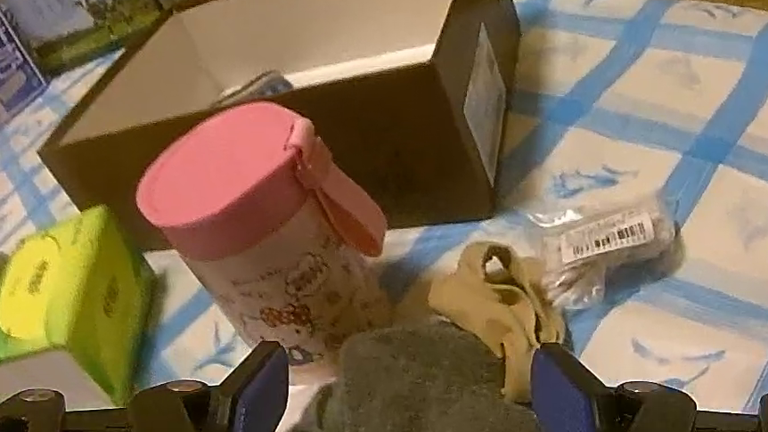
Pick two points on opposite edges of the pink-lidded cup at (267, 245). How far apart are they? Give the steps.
Real size ≈ 9.3 cm
Edges: (209, 293), (350, 178)
Size in pixels = √((350 − 209)² + (293 − 178)²) = 182 px
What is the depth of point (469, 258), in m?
0.368
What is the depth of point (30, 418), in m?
0.084
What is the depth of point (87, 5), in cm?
95.9
